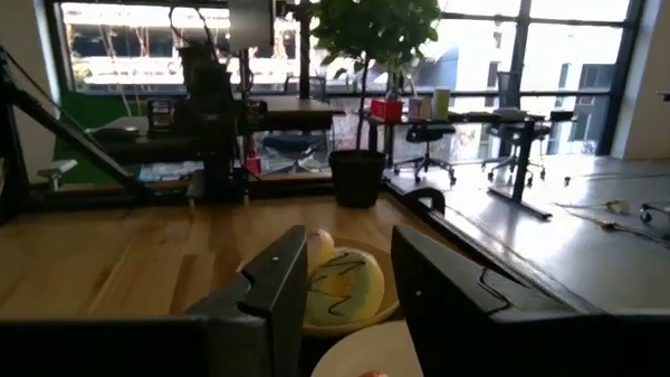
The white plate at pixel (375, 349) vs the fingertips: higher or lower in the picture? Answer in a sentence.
The white plate at pixel (375, 349) is lower in the picture.
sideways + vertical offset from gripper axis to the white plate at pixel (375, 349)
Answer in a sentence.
The gripper should go 37 mm to the right and 202 mm down.
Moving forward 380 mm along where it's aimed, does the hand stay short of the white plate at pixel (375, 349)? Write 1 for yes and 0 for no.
0
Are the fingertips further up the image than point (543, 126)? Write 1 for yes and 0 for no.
0.
